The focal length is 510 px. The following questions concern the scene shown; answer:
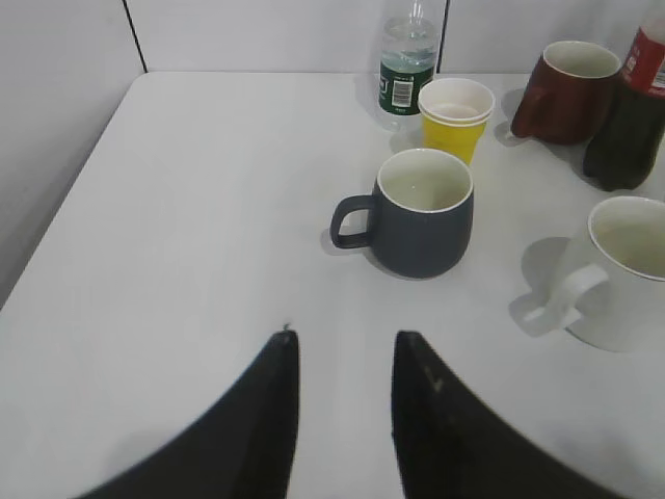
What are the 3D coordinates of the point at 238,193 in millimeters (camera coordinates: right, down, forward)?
(-95, -39, 513)

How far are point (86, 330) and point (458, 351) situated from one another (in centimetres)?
29.0

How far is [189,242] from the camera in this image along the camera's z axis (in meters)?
0.47

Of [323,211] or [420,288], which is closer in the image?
[420,288]

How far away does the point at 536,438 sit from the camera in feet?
1.12

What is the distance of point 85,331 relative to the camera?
40.5 centimetres

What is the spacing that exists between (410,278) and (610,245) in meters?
0.15

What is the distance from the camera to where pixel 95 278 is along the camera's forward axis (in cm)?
44.1

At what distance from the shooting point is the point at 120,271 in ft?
1.46

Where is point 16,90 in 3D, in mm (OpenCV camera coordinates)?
(-309, -138, 504)

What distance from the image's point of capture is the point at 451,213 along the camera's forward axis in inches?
15.16

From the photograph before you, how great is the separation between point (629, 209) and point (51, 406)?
0.44m

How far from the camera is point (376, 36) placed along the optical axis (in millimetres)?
642

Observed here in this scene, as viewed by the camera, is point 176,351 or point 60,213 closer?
point 176,351

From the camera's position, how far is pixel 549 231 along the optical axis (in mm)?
473

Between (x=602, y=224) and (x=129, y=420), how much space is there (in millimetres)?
367

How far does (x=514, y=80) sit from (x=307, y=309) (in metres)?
0.43

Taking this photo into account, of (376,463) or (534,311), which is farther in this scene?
(534,311)

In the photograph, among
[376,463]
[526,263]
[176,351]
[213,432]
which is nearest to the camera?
[213,432]

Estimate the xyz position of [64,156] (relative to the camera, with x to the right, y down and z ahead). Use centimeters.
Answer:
(-30.1, -8.5, 57.9)

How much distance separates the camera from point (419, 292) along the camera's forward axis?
426mm

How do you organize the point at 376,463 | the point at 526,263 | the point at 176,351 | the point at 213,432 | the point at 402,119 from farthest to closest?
the point at 402,119, the point at 526,263, the point at 176,351, the point at 376,463, the point at 213,432

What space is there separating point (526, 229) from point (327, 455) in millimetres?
273
